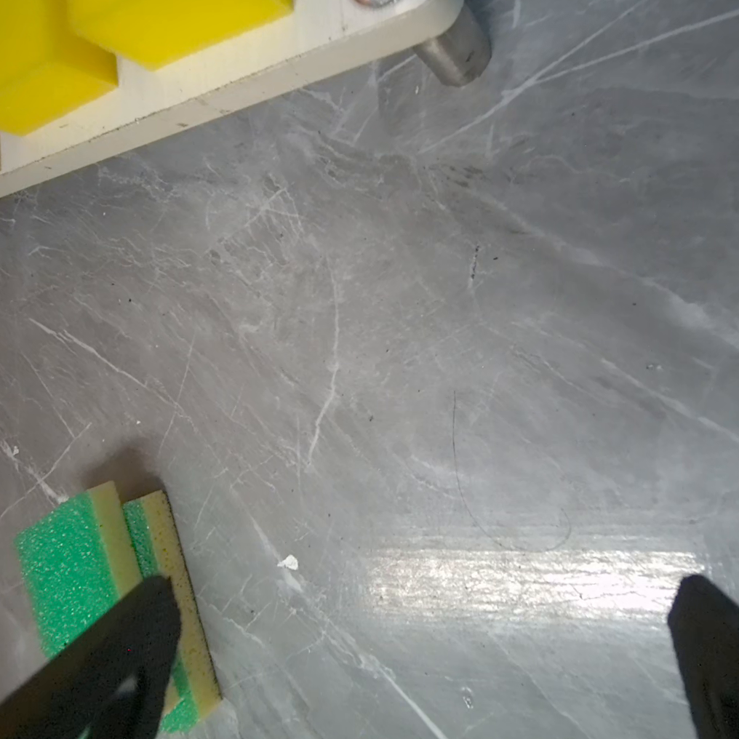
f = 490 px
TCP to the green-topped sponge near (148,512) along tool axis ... 14.1 centimetres
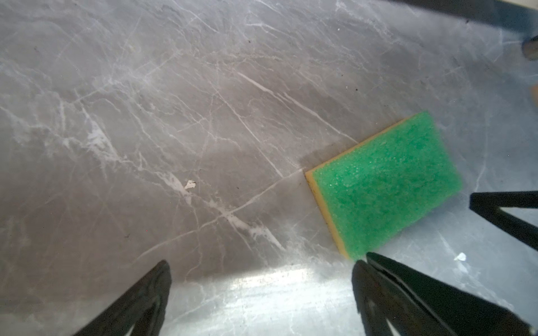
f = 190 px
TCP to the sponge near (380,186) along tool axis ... 5.9 centimetres
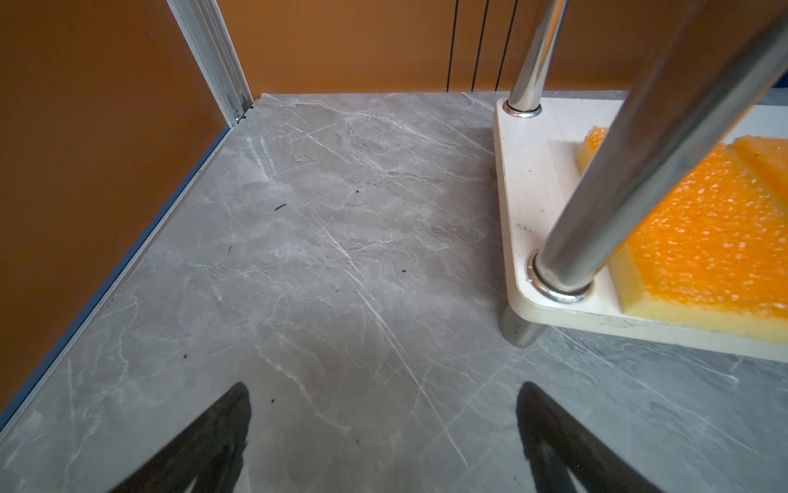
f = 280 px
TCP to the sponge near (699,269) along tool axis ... 3.4 centimetres
